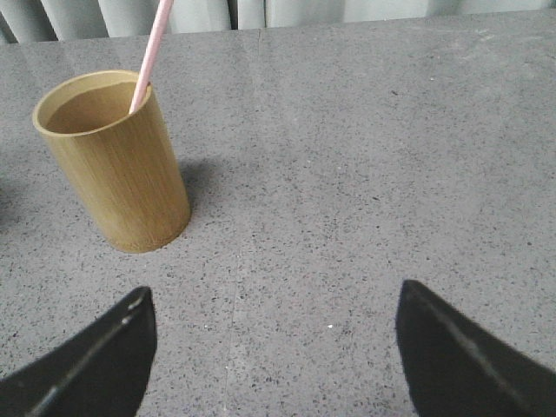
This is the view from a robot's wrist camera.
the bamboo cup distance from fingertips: 21.0cm
